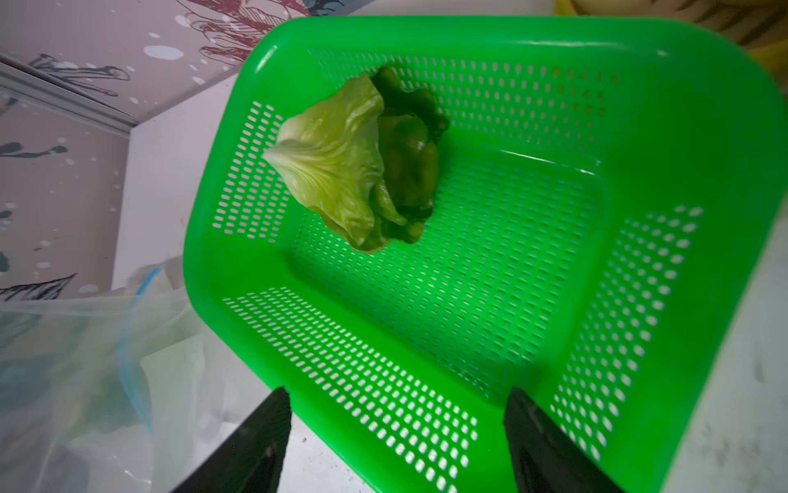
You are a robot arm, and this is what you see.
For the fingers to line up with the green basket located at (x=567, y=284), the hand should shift thirteen centimetres right.
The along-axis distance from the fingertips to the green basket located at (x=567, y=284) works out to twelve centimetres.
